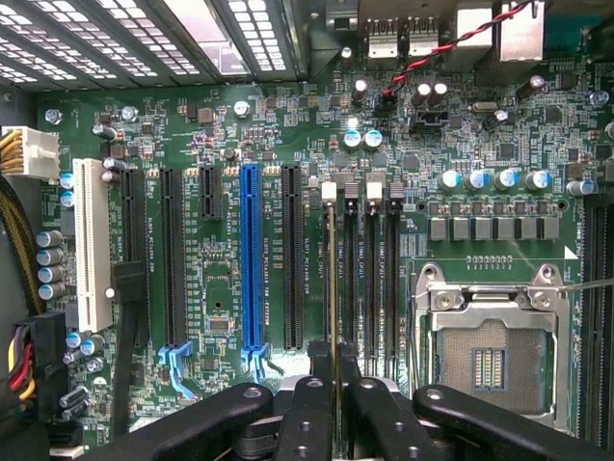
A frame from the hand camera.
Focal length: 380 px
<question>How far does the empty processor socket at (489, 350) sit from the point at (563, 325)? Round it.</question>
<answer>It comes to 0.04 meters.</answer>
<question>Tell me the distance from the camera to the point at (419, 235). Round it.</question>
<answer>It's roughly 0.19 meters from the lens.</answer>
<question>Could you work out the distance between the point at (340, 97) and the point at (28, 198)? Round it.</question>
<answer>Roughly 0.17 meters.</answer>
<question>Depth of the point at (563, 325) from the viewer? Round it.</question>
<answer>Estimated at 0.18 meters.</answer>
<question>Now determine: the point at (335, 26) or the point at (207, 386), which is farther from the camera?</question>
<answer>The point at (207, 386), by depth.</answer>
<question>Say the depth of the empty processor socket at (489, 350). Round it.</question>
<answer>Approximately 0.19 meters.</answer>
